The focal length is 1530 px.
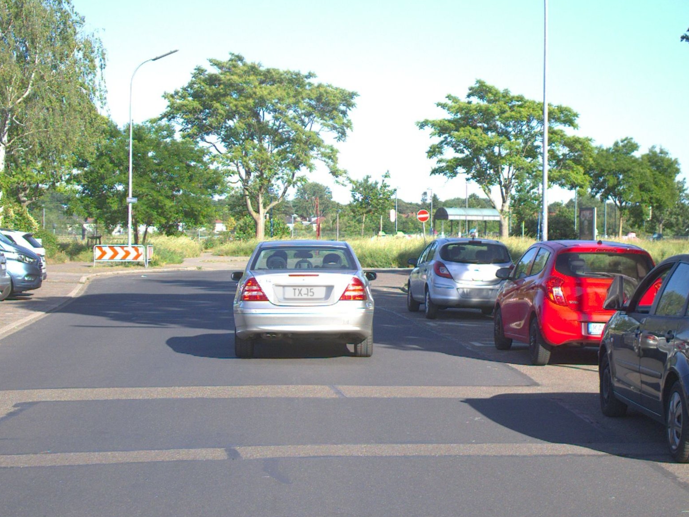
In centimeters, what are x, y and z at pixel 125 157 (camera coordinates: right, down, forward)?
(-1008, -460, 7034)

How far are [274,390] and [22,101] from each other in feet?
156

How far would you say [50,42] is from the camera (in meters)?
61.4

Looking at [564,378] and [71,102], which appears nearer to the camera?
[564,378]

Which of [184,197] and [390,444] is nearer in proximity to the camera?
[390,444]

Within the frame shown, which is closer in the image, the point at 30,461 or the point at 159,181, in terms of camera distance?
the point at 30,461

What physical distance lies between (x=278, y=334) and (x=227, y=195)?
5536 centimetres

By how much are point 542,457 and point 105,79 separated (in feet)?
190

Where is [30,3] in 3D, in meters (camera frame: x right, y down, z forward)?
(-13.35, -10.76, 64.85)

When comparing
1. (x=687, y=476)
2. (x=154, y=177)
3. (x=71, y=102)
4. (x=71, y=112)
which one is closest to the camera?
(x=687, y=476)

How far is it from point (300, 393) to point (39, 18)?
54.3 meters

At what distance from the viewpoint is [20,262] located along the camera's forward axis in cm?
3444

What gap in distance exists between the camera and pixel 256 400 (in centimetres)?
1427

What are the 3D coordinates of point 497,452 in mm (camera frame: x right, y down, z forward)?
(1120, 1411, 11190)

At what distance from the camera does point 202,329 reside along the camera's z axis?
81.1ft

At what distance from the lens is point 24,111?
6227cm

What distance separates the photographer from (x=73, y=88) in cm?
6270

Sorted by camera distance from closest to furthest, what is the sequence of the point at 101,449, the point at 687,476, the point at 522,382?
1. the point at 687,476
2. the point at 101,449
3. the point at 522,382

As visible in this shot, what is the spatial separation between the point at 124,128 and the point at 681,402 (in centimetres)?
6248

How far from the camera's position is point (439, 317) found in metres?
28.2

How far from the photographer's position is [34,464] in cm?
1047

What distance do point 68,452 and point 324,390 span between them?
4561 mm

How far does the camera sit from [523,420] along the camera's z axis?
13076 millimetres
